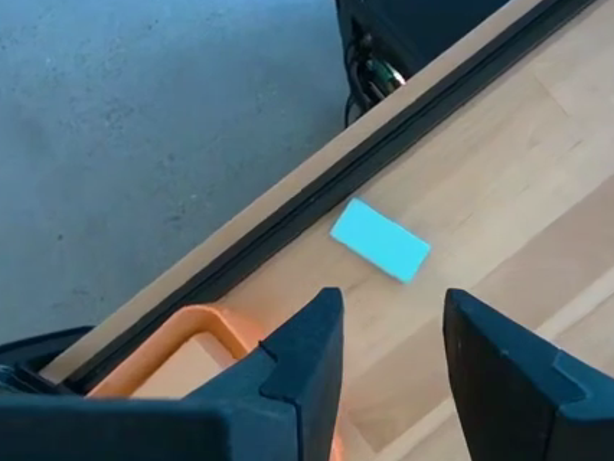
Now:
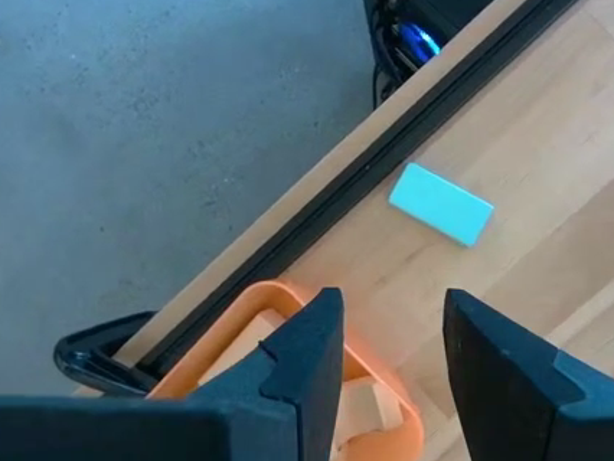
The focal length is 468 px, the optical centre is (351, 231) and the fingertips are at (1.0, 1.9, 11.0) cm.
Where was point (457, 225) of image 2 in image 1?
[394, 262]
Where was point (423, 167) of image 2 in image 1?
[365, 203]
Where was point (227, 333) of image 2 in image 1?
[156, 355]
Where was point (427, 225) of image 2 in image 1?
[366, 260]
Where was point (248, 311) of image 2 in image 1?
[180, 334]
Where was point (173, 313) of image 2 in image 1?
[108, 329]
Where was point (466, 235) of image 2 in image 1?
[403, 272]
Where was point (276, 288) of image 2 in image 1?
[209, 314]
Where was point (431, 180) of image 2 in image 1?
[372, 217]
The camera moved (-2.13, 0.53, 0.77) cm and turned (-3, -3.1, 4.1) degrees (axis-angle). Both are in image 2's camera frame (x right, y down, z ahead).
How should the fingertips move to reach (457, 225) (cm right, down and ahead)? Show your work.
In image 1: (394, 262)
Lens distortion: small
Corrected for the turn = (394, 262) rotated by (3, 3.1, -4.1) degrees = (421, 234)
Parallax in x = 421 - 457 = -36 px
Pixels from centre = 421 - 351 = 70 px
Depth = (focal length × move right - pixels from centre × move ahead) / parallax = (468 × (-2.13) - 70 × 0.77) / (-36) = (-996.84 - 53.9) / (-36) = -1050.74 / (-36) = 29.2 cm
Right of the camera = (x - centre x) × depth / focal length = (457 - 351) × 29.2 / 468 = 6.6 cm
Down from the camera = (y - centre y) × depth / focal length = (225 - 231) × 29.2 / 468 = -0.4 cm
Offset = (right, down, depth) - fingertips = (6.6, -0.4, 29.2) - (1.0, 1.9, 11.0) = (5.6, -2.3, 18.2) cm
If I closed now, would that point be between the fingertips? no
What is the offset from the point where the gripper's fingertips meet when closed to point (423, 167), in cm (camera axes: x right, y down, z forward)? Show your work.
In image 1: (365, 203)
Lens distortion: small
Corrected for the turn = (365, 203) rotated by (3, 3.1, -4.1) degrees = (388, 176)
Parallax in x = 388 - 423 = -35 px
Pixels from centre = 388 - 351 = 37 px
Depth = (focal length × move right - pixels from centre × move ahead) / parallax = (468 × (-2.13) - 37 × 0.77) / (-35) = (-996.84 - 28.49) / (-35) = -1025.33 / (-35) = 29.3 cm
Right of the camera = (x - centre x) × depth / focal length = (423 - 351) × 29.3 / 468 = 4.5 cm
Down from the camera = (y - centre y) × depth / focal length = (167 - 231) × 29.3 / 468 = -4.0 cm
Offset = (right, down, depth) - fingertips = (4.5, -4.0, 29.3) - (1.0, 1.9, 11.0) = (3.5, -5.9, 18.3) cm
If I closed now, would that point be between the fingertips? no
